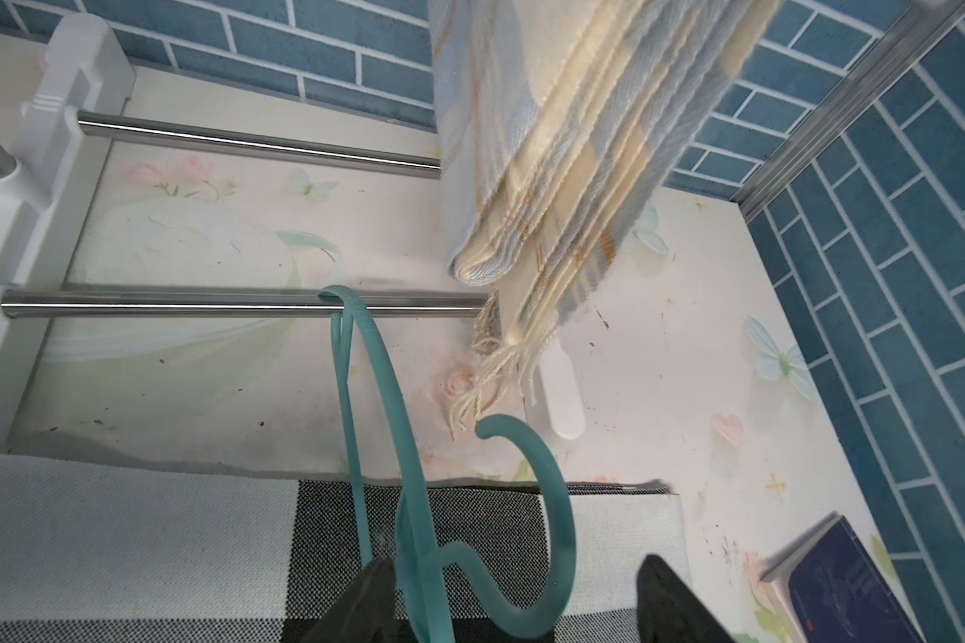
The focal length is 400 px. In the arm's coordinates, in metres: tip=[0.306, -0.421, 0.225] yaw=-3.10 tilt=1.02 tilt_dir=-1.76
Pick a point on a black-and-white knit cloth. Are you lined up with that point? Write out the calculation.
Black-and-white knit cloth: pixel (120, 565)
Where the gripper would land if lowered vertically: (408, 572)
Offset right in the image ≈ -0.160 m
Offset up in the image ≈ 0.005 m
Image right, in the arm's axes = (cos(yaw), sin(yaw)) = (cos(-3.10), sin(-3.10)) = (-0.999, -0.042)
Image up, in the arm's axes = (-sin(yaw), cos(yaw)) = (0.042, -0.999)
Move = offset right × image right + offset up × image up = -0.160 × (-0.999, -0.042) + 0.005 × (0.042, -0.999) = (0.160, 0.002) m
Target = tip + move = (0.306, -0.421) + (0.160, 0.002) = (0.466, -0.419) m
Length of the move = √(0.160² + 0.002²) = 0.160 m
Lined up (within 0.02 m)? 0.160 ≥ 0.02, so no
